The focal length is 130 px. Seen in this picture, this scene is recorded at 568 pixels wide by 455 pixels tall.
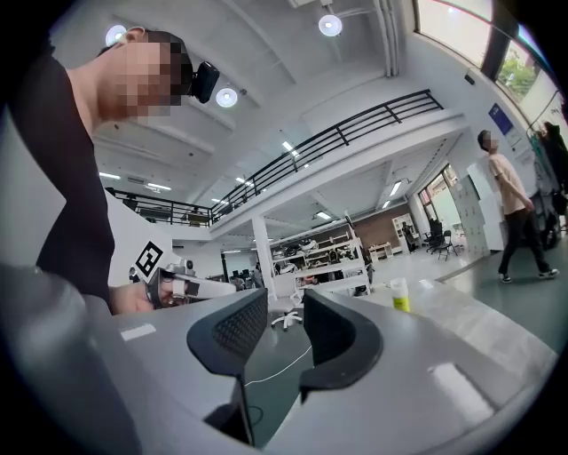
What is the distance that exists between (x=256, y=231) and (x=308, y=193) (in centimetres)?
160.4

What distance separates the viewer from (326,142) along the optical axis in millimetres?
2842

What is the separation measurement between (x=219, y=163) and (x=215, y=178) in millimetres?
638

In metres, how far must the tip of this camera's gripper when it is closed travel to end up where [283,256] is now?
3.103

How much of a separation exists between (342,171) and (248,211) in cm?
253.7

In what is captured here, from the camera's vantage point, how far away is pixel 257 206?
340.9 cm

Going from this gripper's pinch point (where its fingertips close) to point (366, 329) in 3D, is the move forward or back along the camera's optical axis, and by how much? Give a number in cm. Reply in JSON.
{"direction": "back", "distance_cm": 5.9}

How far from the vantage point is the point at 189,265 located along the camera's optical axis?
234 mm

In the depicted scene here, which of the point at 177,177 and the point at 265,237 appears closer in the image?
the point at 265,237

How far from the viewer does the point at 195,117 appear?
3.412 metres

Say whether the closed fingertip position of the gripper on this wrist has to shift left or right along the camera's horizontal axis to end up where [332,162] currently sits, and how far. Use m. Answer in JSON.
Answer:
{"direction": "right", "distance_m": 0.896}

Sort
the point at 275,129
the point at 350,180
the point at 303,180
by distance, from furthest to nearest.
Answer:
the point at 275,129 → the point at 350,180 → the point at 303,180

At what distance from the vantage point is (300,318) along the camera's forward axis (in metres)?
2.037

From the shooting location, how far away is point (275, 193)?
306.2cm

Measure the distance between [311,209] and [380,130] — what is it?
121.03 inches

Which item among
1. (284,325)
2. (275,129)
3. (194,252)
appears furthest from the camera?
(194,252)

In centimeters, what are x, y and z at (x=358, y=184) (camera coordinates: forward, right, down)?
(349.9, 206.5, -115.9)

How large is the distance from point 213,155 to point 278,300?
613.1 centimetres

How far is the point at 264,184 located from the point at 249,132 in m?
2.147

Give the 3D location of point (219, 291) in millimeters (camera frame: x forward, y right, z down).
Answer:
(188, -106, 107)

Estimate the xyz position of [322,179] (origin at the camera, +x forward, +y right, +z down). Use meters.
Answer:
(2.549, 0.727, -0.912)

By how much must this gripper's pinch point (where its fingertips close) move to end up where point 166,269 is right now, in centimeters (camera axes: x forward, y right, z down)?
(6.5, -19.0, 2.1)

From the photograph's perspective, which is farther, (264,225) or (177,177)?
(177,177)

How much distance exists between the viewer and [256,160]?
5.889 meters

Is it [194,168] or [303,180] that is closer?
[303,180]

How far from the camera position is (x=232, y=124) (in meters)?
4.110

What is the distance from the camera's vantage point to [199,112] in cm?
328.8
